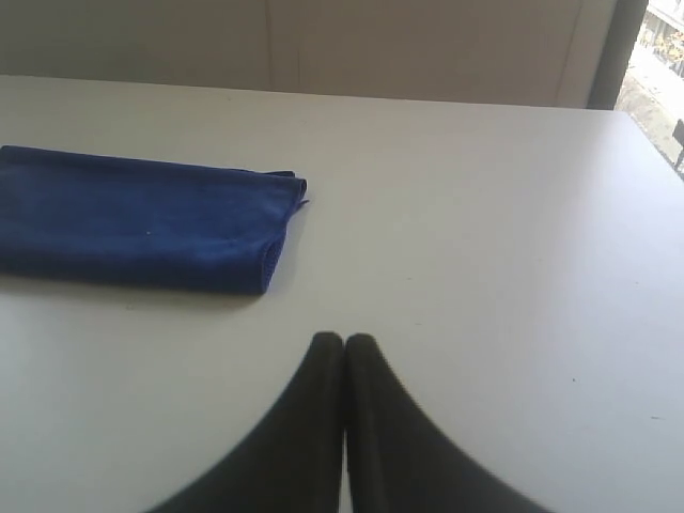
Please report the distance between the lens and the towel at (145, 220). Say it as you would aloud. forty-four centimetres
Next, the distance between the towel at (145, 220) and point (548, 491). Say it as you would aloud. thirty-four centimetres
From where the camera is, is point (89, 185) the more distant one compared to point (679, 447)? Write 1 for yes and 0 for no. 1
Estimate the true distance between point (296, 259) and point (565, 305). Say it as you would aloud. twenty centimetres
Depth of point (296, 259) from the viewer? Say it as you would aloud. forty-two centimetres
